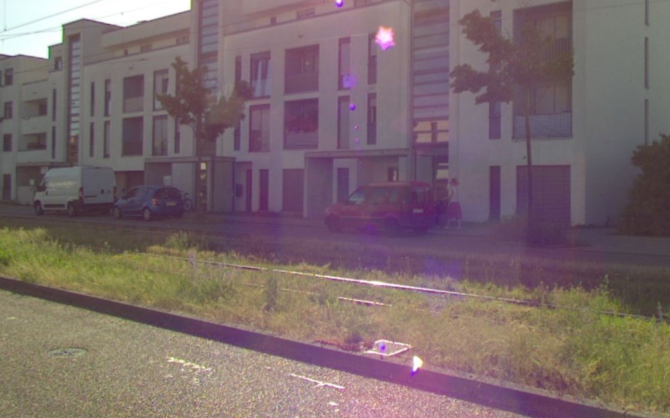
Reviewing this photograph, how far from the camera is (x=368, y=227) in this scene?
73.0 feet

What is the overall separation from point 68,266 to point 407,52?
22251mm

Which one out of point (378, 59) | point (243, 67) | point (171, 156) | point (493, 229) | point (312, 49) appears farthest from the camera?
point (171, 156)

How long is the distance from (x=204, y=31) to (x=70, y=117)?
16.2m

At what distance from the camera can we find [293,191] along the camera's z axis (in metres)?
35.4

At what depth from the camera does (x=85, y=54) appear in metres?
49.2

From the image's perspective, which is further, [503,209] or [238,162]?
[238,162]

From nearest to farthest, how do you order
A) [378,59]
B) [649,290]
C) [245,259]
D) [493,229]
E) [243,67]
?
[649,290] < [245,259] < [493,229] < [378,59] < [243,67]

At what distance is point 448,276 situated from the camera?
11.4m

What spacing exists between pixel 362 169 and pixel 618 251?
16643mm

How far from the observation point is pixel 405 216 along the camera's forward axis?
70.0 ft

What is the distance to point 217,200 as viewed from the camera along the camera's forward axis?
115 ft

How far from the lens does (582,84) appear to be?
25102 mm

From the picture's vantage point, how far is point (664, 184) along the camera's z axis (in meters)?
22.1

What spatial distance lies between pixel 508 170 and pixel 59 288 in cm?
2138

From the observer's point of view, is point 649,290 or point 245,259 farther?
point 245,259

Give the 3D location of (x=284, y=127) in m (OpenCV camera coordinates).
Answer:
(-2.61, -4.18, 35.82)

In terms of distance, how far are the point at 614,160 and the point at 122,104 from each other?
105 feet

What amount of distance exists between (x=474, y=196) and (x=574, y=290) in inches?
733

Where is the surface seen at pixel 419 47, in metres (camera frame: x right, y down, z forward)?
(3.94, -7.27, 31.16)

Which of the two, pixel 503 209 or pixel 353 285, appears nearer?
pixel 353 285

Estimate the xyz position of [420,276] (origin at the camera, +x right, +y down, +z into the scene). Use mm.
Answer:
(1475, 1120, 11808)

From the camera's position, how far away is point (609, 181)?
26909mm
